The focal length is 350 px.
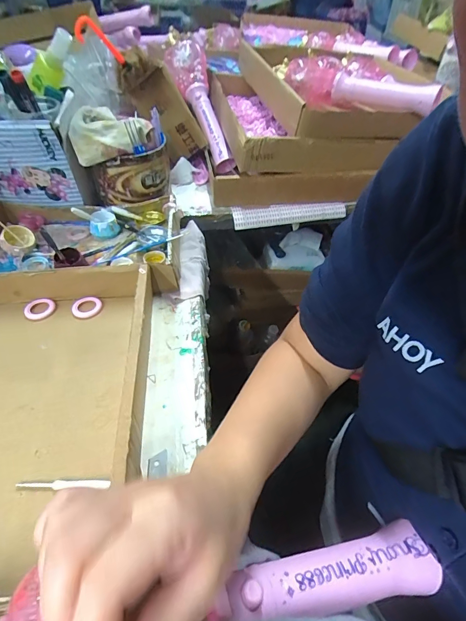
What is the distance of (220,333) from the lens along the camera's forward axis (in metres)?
0.961

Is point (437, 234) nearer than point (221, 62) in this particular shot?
Yes

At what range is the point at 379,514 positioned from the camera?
0.309 meters

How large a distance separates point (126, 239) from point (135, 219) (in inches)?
1.96

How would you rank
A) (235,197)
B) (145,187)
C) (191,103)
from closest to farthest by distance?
1. (145,187)
2. (235,197)
3. (191,103)

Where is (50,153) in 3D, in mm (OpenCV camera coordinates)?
(-260, -224, 501)

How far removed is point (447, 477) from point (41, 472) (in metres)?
0.326

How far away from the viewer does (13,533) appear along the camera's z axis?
286mm

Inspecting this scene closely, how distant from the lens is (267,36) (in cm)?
116.4

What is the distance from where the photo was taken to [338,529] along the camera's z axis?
0.355 m

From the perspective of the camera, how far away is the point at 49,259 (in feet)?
1.706

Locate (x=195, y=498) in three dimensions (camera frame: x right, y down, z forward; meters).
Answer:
(-0.019, 0.094, 0.174)

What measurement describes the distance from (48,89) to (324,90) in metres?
0.473

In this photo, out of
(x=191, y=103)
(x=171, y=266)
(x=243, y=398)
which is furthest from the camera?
(x=191, y=103)

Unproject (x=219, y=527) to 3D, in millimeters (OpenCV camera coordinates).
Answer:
(-7, 109, 175)

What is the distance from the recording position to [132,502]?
0.544 ft

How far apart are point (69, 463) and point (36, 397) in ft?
0.300

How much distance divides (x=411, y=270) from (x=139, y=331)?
0.270 meters

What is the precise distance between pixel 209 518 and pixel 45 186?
54.4 centimetres

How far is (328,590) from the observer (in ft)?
0.739

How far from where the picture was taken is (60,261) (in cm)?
49.2

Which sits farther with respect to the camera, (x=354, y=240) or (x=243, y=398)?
(x=243, y=398)

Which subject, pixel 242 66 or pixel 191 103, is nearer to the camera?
pixel 191 103
